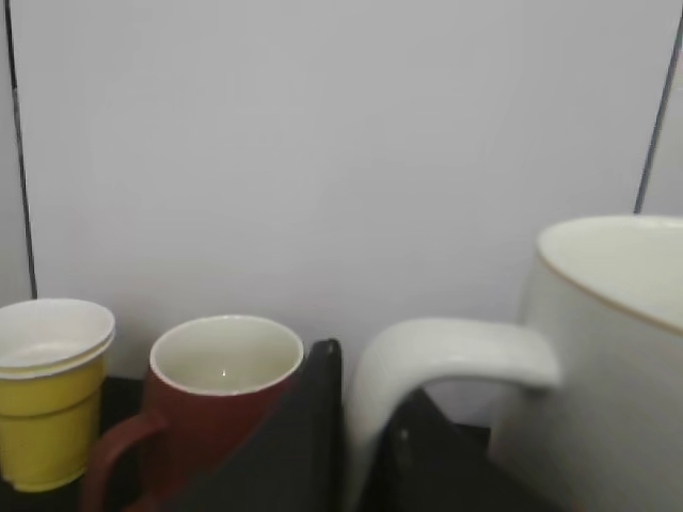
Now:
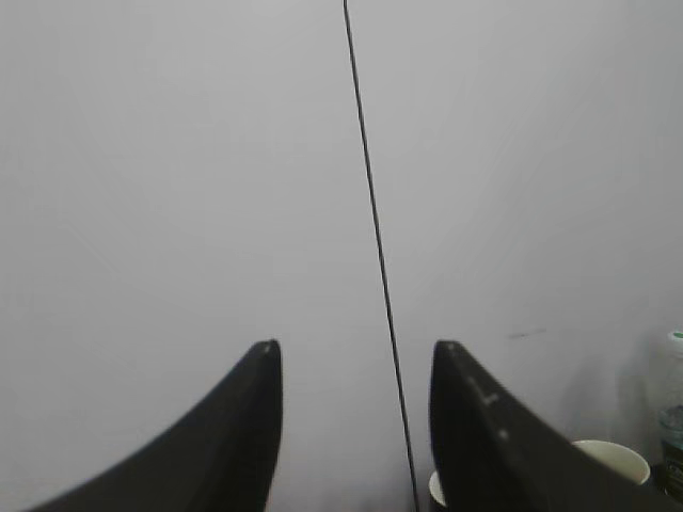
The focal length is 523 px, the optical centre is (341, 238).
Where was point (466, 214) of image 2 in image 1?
out of view
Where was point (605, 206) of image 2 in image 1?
out of view
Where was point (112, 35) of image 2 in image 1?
out of view
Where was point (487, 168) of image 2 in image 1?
out of view
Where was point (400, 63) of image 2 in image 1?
out of view
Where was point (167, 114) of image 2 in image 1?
out of view
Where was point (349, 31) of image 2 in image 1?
out of view
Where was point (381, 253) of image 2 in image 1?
out of view
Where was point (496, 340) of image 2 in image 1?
out of view
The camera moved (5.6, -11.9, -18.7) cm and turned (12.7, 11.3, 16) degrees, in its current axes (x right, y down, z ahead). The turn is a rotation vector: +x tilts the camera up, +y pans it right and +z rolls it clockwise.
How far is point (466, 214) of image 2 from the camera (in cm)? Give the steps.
Match in image 1: out of view, so can't triangulate
Depth ≈ 50.2 cm
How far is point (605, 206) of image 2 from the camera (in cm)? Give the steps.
Match in image 1: out of view, so can't triangulate
Depth ≈ 52.7 cm
